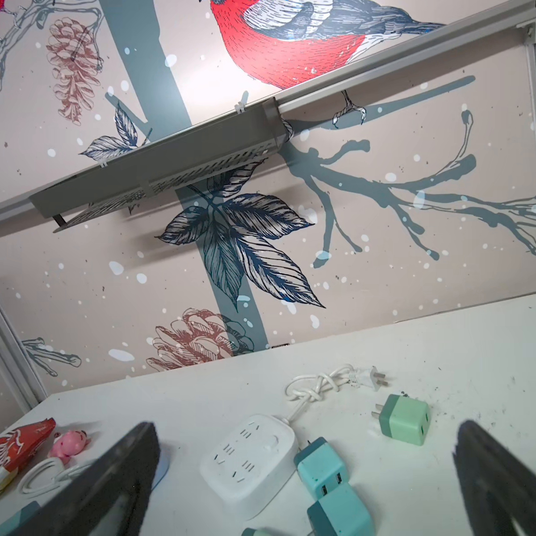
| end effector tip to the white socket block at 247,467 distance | 29 centimeters |
